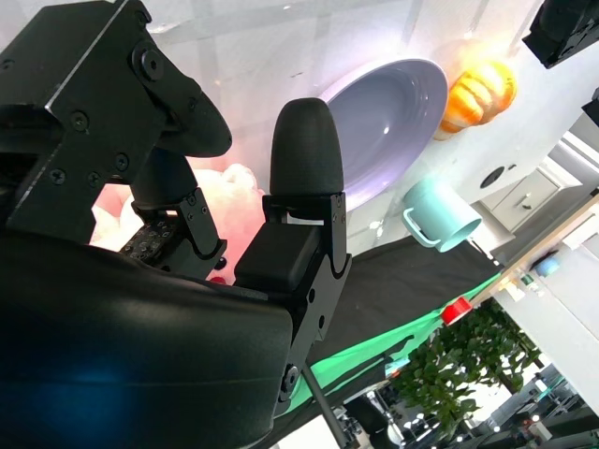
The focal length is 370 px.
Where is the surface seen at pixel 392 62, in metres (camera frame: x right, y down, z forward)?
(0.066, -0.121, 0.269)

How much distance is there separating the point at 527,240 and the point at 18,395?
2155 millimetres

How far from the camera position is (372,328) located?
92.3 cm

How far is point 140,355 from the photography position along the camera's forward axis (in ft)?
0.185

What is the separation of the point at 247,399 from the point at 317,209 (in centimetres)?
7.4

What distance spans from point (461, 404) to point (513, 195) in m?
2.520

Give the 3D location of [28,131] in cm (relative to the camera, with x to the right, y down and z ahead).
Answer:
(-5.0, -1.8, 6.7)

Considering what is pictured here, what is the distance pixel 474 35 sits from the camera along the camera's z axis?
0.343 meters

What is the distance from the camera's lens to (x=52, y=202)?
0.063m

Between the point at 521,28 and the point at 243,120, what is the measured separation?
31.4 centimetres

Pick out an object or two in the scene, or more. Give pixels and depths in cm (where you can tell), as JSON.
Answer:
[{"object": "plate", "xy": [393, 122], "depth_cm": 37.4}, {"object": "pumpkin", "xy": [478, 93], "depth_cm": 37.0}, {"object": "doll", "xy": [225, 196]}]

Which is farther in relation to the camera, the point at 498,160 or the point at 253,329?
the point at 498,160

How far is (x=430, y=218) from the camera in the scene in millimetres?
517

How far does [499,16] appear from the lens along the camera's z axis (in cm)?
34.3

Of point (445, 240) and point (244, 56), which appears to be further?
point (445, 240)

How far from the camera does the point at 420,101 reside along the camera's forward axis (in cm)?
35.1

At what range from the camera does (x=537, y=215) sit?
5.893 ft

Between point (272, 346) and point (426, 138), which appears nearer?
point (272, 346)
